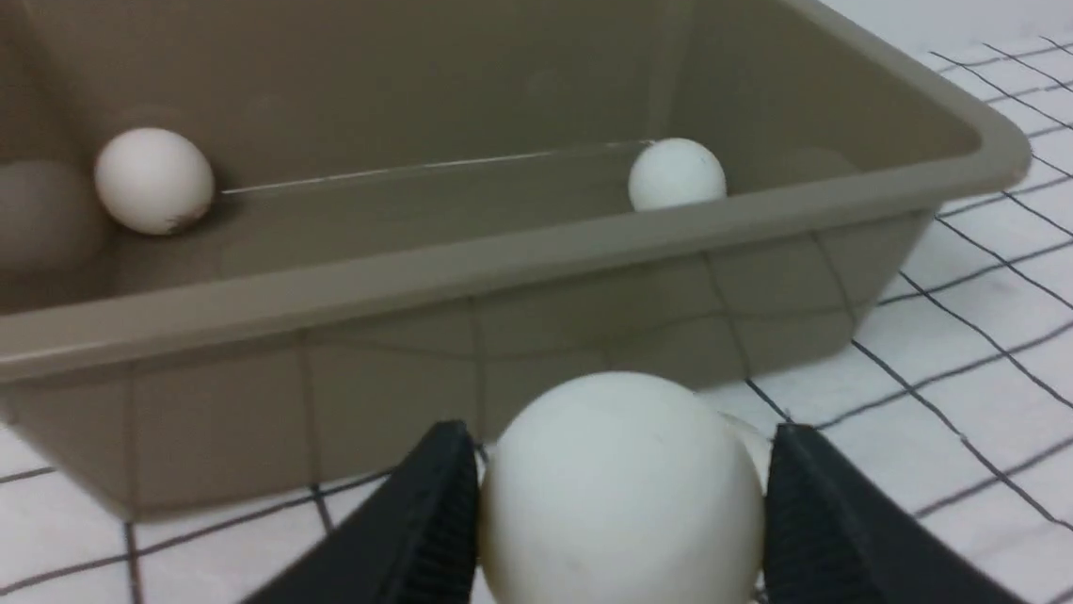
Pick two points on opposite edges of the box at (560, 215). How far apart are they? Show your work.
Physical span ≈ 29.2 cm
Opposite edges: (107, 242), (999, 189)
Span in pixels = √((999 − 107)² + (242 − 189)²) = 894 px
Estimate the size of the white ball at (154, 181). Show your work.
Physical span ≈ 3.7 cm
Opposite edges: (122, 134), (185, 227)
Span in pixels = √((185 − 122)² + (227 − 134)²) = 112 px
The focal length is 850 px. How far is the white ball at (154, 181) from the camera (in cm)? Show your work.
Distance from the camera = focal length × physical span / span in pixels = 850 × 3.7 / 112 = 28.1 cm
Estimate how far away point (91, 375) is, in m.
0.156
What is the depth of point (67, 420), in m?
0.163
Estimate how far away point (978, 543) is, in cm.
24.8
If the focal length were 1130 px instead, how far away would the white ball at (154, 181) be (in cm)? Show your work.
Distance from the camera = focal length × physical span / span in pixels = 1130 × 3.7 / 112 = 37.3 cm
